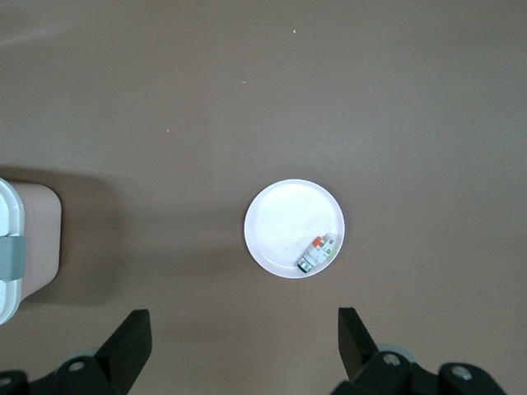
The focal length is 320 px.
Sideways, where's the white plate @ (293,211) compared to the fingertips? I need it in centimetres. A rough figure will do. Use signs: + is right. +7
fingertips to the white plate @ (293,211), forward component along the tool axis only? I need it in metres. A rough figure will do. 0.44
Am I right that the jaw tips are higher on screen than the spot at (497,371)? yes
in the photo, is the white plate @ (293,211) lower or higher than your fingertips higher
